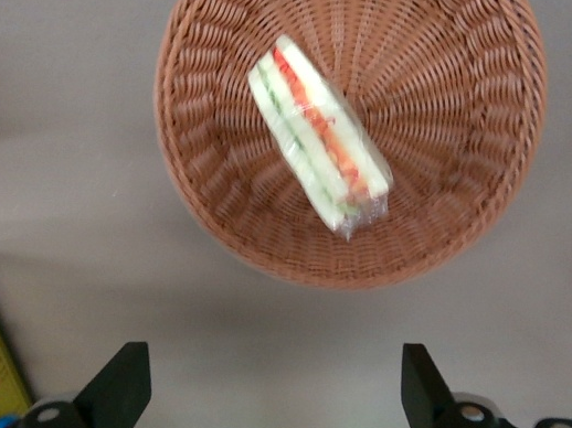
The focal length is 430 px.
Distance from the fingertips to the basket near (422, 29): 27.6 centimetres.
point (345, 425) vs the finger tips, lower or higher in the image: Lower.
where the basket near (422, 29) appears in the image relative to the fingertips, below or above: Above.
